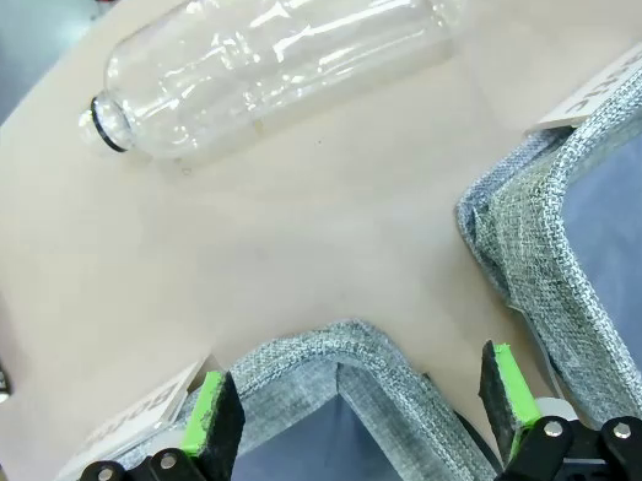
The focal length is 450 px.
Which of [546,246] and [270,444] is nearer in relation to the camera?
[546,246]

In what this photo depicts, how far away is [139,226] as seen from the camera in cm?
28.4

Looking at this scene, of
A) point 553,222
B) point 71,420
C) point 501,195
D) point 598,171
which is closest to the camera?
point 553,222

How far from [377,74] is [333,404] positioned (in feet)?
0.66

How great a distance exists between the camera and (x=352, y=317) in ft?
0.82

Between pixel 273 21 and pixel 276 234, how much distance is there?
0.12 meters

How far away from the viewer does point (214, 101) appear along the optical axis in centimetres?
24.3

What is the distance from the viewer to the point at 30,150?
12.48 inches

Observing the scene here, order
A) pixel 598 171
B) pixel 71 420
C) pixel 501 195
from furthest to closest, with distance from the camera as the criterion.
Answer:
pixel 71 420, pixel 598 171, pixel 501 195

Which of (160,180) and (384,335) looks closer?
(384,335)

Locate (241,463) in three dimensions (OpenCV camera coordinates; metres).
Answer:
(-0.050, 0.137, 0.247)

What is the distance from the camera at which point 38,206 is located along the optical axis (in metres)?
0.31

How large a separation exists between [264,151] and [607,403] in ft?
0.76

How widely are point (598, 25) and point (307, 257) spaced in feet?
0.84

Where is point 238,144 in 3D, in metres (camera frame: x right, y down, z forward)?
(-0.053, -0.062, 0.277)

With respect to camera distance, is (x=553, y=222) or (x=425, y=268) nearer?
(x=553, y=222)

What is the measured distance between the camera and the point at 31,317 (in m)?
0.30

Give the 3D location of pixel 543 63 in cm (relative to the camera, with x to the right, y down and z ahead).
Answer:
(14.1, -11.5, 24.4)

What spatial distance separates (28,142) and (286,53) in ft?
0.80

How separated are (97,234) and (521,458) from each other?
0.30m

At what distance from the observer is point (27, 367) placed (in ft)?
0.96

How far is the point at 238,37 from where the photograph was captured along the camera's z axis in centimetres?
21.8

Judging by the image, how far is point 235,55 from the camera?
0.22 m
